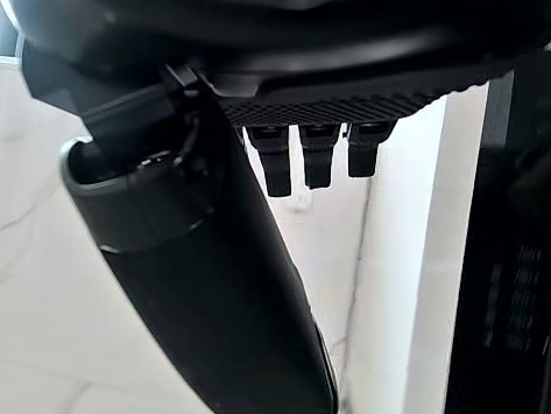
closer to camera (pixel (x=423, y=346) vs pixel (x=13, y=140)) ... pixel (x=423, y=346)
depth of pixel (x=417, y=160) ... 42.5cm
pixel (x=419, y=304) camera depth ... 34.4cm
estimated depth of pixel (x=184, y=283) ... 6.6cm
camera-to-pixel (x=140, y=254) distance ... 6.3cm
pixel (x=439, y=239) depth estimate ... 34.8cm
